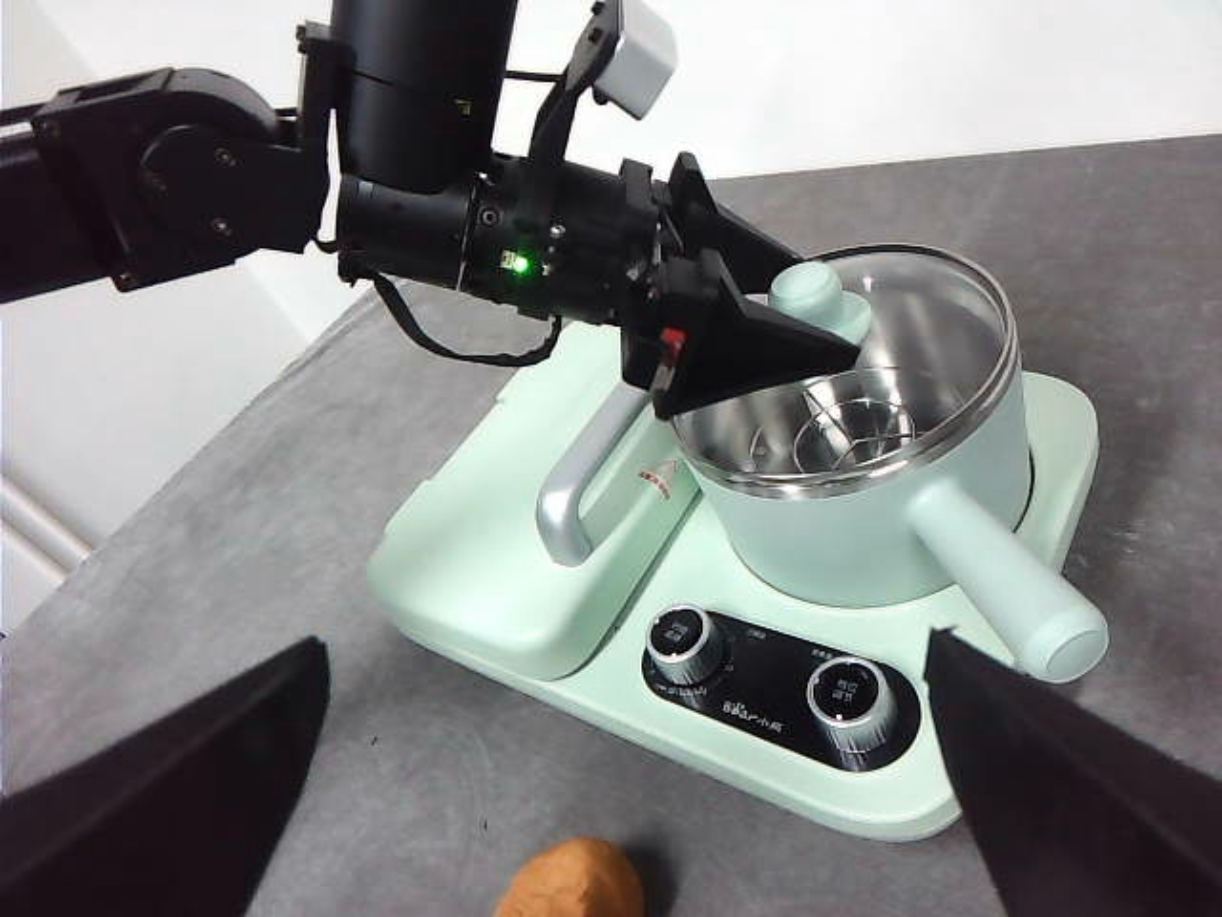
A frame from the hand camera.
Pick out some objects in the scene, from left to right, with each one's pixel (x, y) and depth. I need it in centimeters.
1. mint green electric cooker: [749, 595], 42.9 cm
2. mint green pot: [904, 474], 34.0 cm

